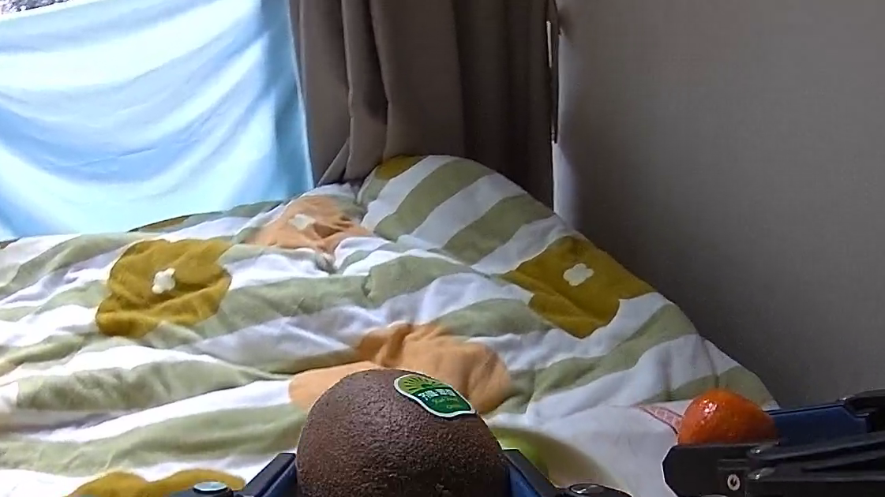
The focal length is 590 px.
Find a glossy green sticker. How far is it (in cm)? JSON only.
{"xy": [434, 394], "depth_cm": 13.4}
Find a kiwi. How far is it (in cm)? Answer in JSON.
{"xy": [402, 477], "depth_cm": 11.9}
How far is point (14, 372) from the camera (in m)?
0.797
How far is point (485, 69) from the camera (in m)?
1.288
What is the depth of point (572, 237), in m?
1.023
